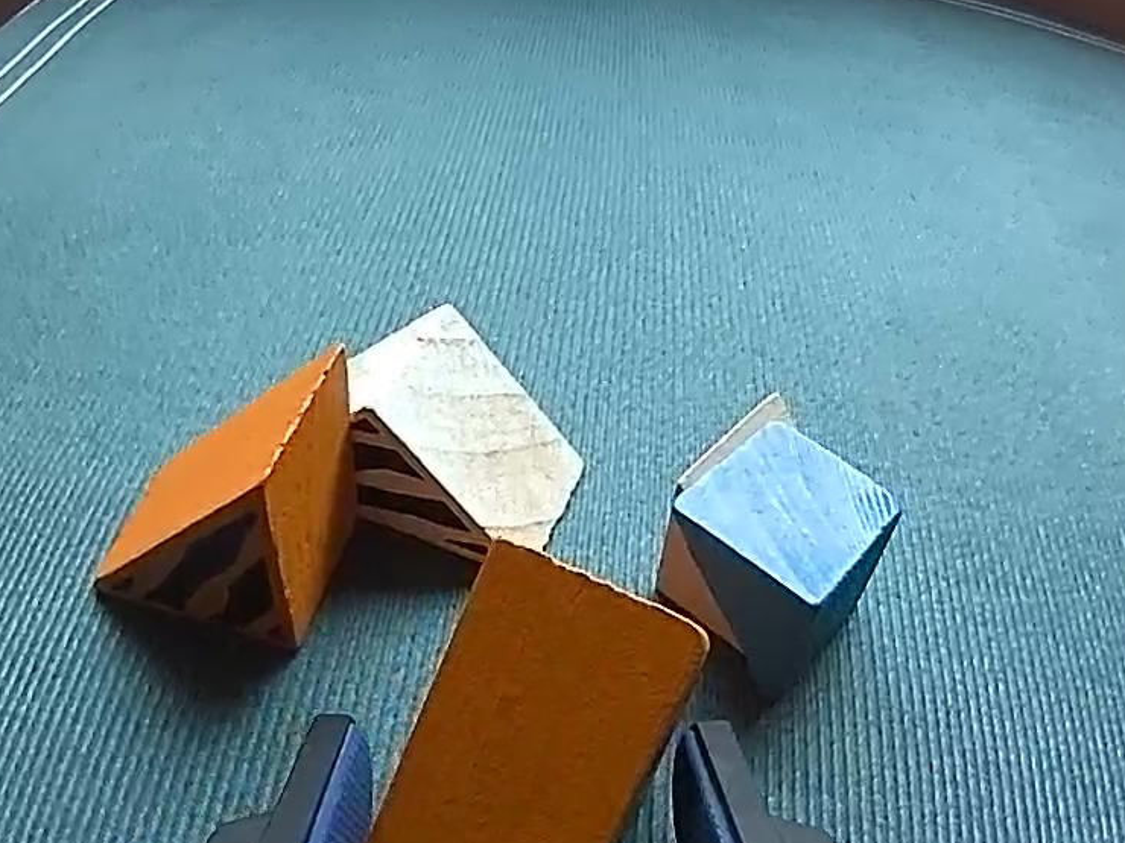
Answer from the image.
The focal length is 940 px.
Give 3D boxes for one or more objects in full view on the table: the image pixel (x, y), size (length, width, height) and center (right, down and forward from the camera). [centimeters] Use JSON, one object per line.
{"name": "orange wooden block", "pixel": [245, 529], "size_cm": [4.0, 2.7, 4.2], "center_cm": [-5.5, 1.3, 14.0]}

